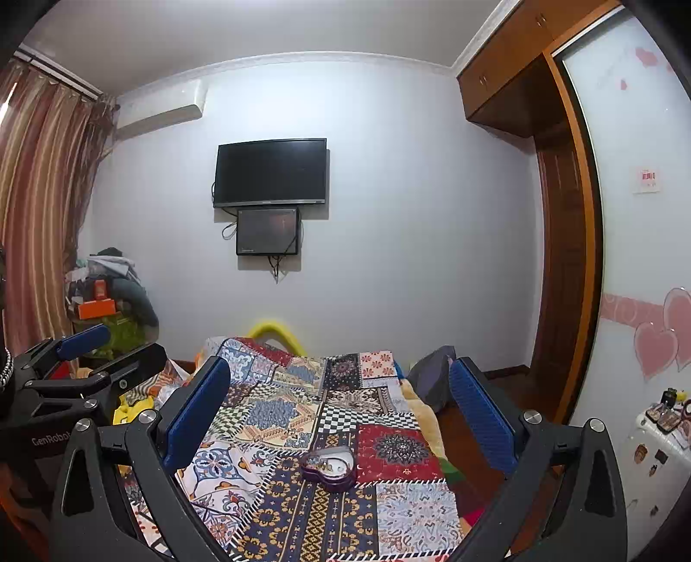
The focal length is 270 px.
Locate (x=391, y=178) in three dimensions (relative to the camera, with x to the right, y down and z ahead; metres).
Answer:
(0.359, -0.701, 1.620)

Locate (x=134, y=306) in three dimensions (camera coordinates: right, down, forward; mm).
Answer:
(-1406, 142, 1461)

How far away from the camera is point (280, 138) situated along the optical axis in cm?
156.0

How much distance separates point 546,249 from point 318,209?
5.824 feet

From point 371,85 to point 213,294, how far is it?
73.43 inches

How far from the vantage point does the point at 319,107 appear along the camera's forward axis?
1.543m

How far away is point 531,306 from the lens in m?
1.778

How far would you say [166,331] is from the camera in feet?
5.471

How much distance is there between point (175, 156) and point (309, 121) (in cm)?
101.0

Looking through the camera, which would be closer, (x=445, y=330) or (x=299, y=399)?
(x=299, y=399)

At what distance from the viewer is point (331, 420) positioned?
570 mm

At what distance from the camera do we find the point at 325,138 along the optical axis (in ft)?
4.952

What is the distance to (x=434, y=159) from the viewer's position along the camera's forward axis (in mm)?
1614

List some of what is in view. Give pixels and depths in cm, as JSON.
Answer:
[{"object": "box", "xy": [329, 464], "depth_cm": 40.1}]

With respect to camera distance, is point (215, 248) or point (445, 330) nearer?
point (215, 248)

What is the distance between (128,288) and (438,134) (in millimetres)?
2423

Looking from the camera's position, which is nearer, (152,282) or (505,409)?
(505,409)

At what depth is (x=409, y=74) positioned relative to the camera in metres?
1.524
